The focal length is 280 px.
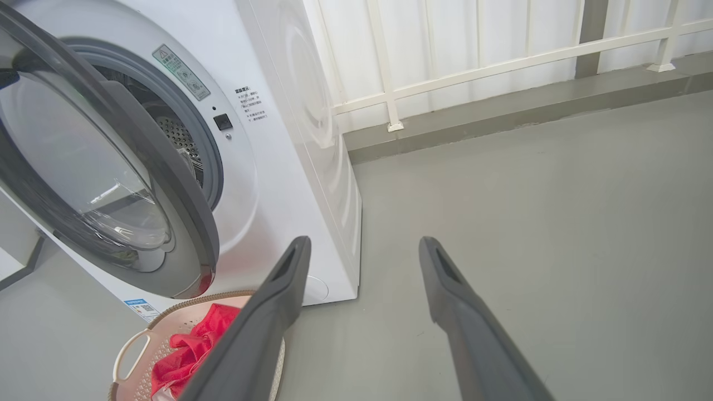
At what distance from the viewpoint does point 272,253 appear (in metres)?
0.505

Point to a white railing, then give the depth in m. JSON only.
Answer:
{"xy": [487, 72], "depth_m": 1.023}

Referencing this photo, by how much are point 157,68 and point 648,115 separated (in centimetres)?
140.5

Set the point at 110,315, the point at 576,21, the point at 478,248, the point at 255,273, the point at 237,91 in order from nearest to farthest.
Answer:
the point at 237,91
the point at 255,273
the point at 478,248
the point at 110,315
the point at 576,21

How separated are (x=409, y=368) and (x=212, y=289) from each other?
1.380 ft

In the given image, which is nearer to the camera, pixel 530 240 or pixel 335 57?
pixel 530 240

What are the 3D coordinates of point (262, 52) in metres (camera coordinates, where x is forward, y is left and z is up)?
(0.339, 0.117, 0.186)

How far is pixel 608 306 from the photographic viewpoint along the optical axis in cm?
44.7

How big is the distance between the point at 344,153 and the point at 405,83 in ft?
1.745

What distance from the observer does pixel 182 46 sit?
323 millimetres

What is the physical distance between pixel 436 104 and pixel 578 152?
0.551 m

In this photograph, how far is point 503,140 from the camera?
1.027 m

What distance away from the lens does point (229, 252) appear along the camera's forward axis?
1.664 ft

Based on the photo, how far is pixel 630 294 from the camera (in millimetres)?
450

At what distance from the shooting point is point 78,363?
65.1 cm

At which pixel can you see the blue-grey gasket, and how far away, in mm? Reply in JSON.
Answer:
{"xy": [206, 146], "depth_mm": 409}

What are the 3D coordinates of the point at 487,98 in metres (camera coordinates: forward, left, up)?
(1.159, -0.568, 0.435)

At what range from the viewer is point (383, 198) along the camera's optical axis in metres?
0.918

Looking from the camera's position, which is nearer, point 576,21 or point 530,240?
point 530,240
